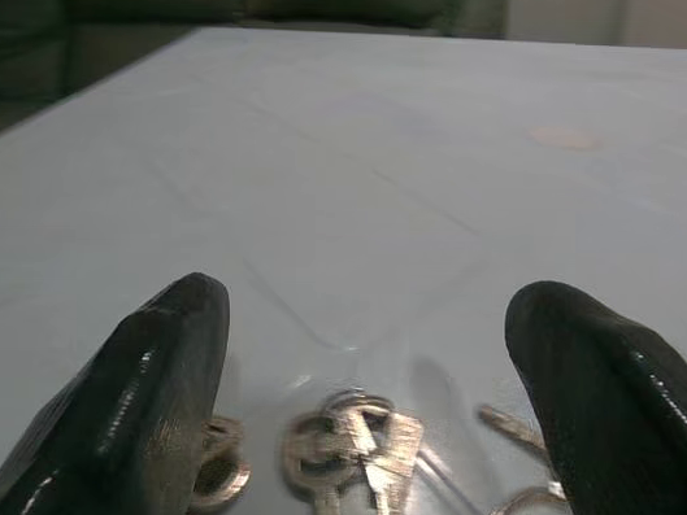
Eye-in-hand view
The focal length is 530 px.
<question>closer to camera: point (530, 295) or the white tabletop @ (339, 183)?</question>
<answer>The nearer one is point (530, 295).</answer>
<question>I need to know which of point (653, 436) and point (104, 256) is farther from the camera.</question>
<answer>That's point (104, 256).</answer>
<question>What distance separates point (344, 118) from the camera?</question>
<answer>The depth is 39.0cm.</answer>
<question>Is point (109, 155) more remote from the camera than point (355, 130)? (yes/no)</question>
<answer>No</answer>
